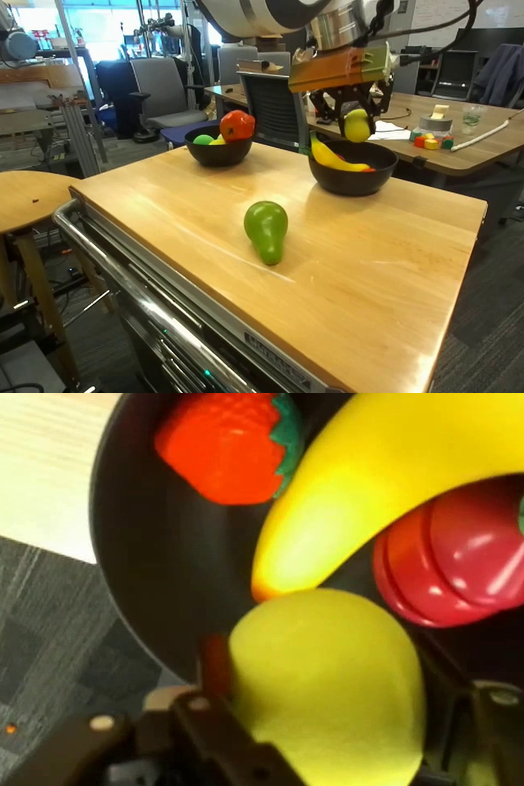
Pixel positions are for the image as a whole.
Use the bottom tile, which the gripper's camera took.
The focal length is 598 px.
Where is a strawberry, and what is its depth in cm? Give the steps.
Pixel: (228, 439)
Opposite edges: (188, 393), (287, 481)
Span in pixels = √((287 - 188)² + (481 - 393)²) = 132 px
Real span ≈ 4.3 cm
Depth = focal length × real span / span in pixels = 598 × 4.3 / 132 = 19.5 cm
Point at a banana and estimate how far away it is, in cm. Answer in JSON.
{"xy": [456, 432], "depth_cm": 14.2}
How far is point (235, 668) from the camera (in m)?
0.148
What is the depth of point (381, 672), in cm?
13.9
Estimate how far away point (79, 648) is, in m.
1.422
